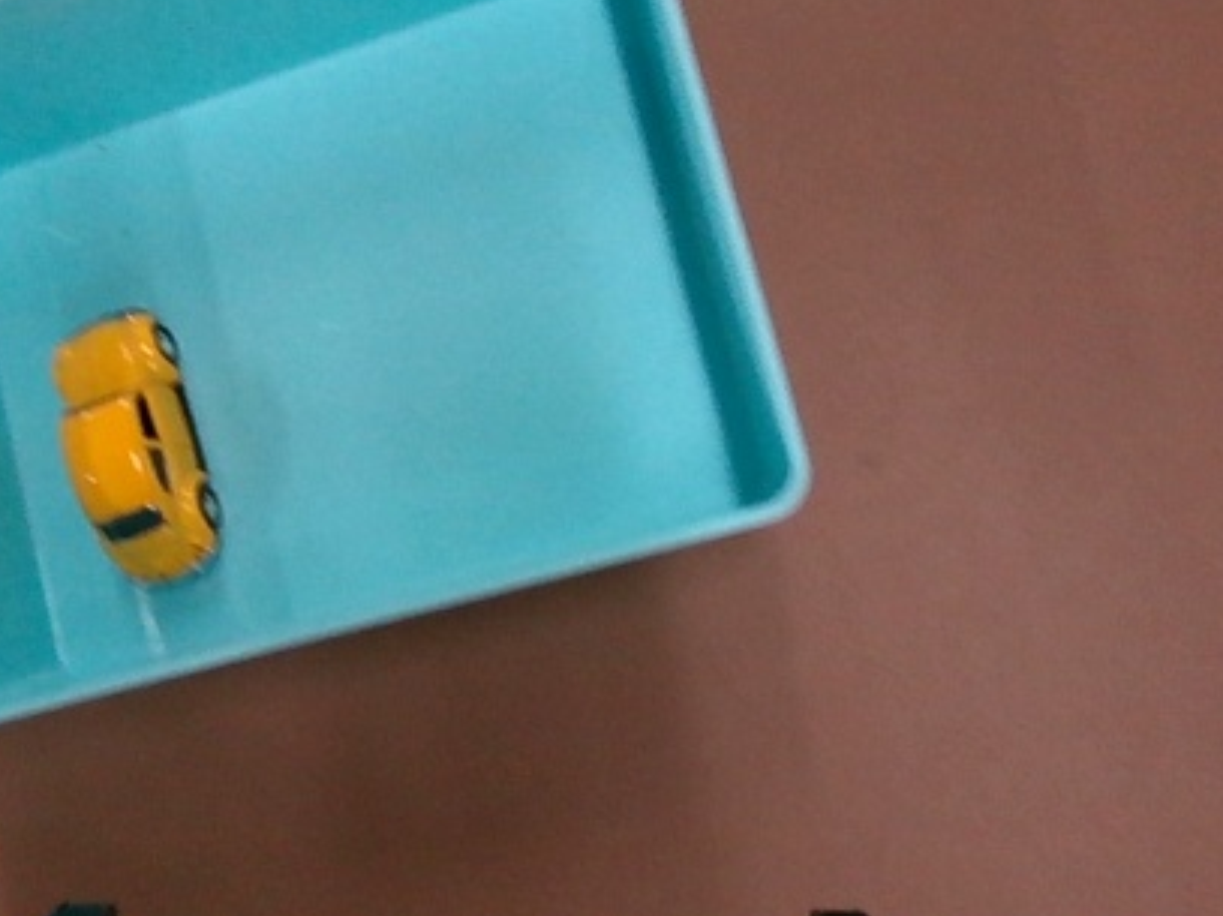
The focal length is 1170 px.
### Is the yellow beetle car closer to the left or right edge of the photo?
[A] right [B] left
[B]

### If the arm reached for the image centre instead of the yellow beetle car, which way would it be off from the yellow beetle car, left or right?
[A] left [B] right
[B]

